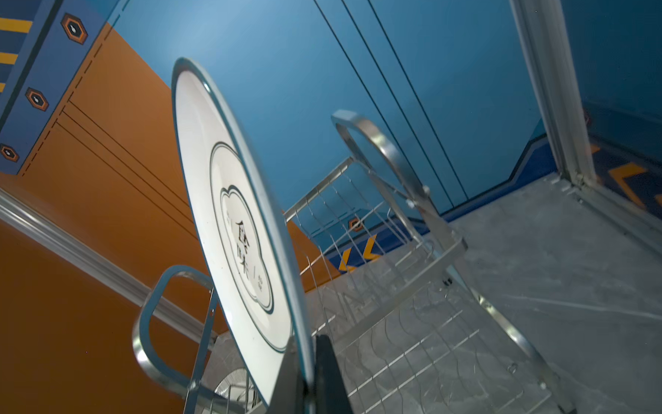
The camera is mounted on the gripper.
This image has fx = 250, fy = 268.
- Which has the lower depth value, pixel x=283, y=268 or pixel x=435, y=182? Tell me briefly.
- Pixel x=283, y=268 is nearer.
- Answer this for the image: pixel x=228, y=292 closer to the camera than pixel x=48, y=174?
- yes
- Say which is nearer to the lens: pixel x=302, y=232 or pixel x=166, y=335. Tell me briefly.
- The nearer one is pixel x=302, y=232.
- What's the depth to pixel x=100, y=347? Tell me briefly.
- About 68.3cm.
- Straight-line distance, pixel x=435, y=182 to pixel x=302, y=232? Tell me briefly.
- Around 35.9cm.
